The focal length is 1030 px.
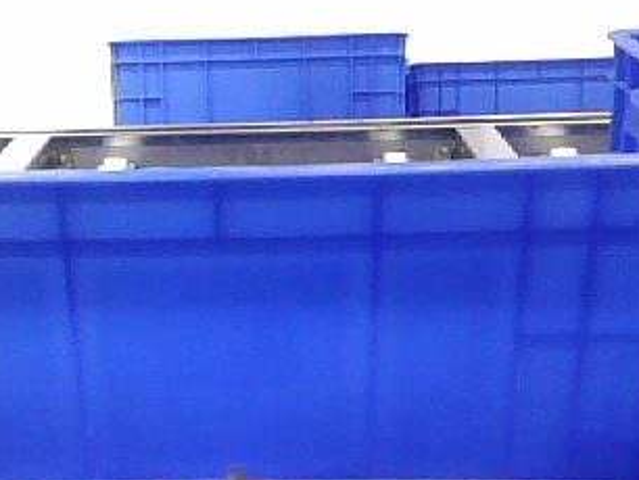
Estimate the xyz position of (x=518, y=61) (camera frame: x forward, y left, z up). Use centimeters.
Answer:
(188.9, -34.8, 31.4)

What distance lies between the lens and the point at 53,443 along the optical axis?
48.8cm

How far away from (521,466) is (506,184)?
0.14 m

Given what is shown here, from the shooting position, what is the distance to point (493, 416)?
493mm

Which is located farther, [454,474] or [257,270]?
[454,474]

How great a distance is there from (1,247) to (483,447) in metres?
0.24

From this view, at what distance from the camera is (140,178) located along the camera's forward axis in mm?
447

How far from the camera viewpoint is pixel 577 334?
48.1 centimetres

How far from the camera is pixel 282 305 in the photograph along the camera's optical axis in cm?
46.9

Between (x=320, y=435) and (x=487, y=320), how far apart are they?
0.313 feet

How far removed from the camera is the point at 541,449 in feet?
1.64

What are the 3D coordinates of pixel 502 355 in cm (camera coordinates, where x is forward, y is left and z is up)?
(48.3, -8.3, -5.3)

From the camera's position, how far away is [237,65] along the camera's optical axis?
59.70 inches

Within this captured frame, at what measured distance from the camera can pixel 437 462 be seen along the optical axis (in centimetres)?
50.1

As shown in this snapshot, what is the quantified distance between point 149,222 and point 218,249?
33 mm

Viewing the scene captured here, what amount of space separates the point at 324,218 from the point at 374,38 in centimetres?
110.3

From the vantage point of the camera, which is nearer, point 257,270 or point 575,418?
point 257,270

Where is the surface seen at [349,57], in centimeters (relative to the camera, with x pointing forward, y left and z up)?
(152.2, -4.2, 26.5)

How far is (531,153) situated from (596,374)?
687mm

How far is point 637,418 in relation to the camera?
49.4 cm
